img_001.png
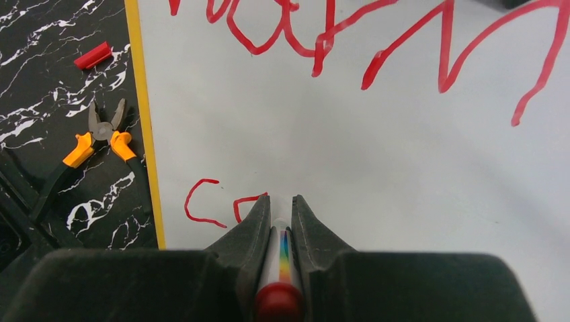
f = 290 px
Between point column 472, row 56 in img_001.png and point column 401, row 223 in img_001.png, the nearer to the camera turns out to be point column 472, row 56 in img_001.png.
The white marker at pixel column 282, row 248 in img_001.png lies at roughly 9.4 cm from the camera.
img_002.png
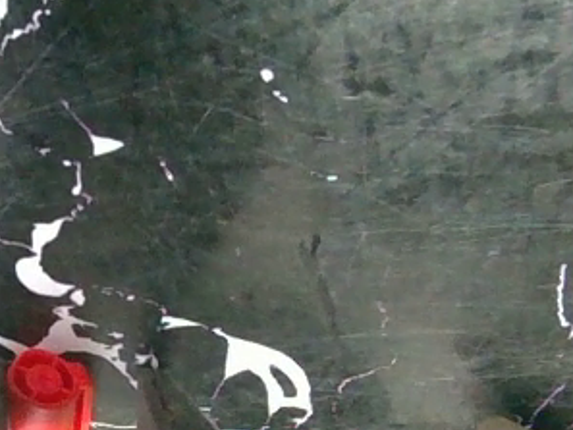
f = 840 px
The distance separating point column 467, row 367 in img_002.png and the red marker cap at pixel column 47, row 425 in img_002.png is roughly 7.1 cm.
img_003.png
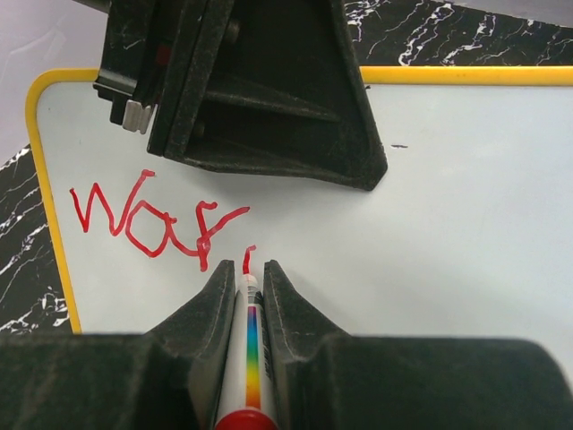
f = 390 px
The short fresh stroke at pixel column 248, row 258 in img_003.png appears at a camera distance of 16.3 cm.
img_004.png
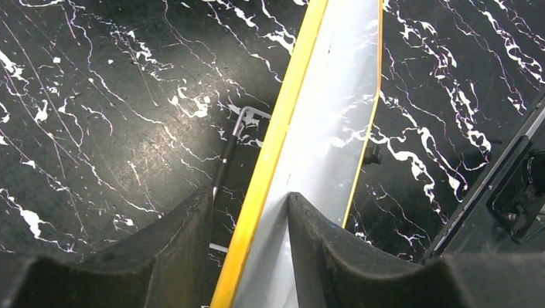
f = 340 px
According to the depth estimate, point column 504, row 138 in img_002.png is 11.3 cm from the camera.
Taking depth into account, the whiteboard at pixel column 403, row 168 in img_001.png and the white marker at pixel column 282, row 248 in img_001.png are 7.9 cm apart.
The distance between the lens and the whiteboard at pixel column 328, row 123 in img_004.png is 17.8 cm.
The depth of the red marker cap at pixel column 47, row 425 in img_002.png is 13.4 cm.
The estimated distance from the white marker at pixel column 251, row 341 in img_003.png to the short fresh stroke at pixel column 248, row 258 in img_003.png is 6.9 cm.
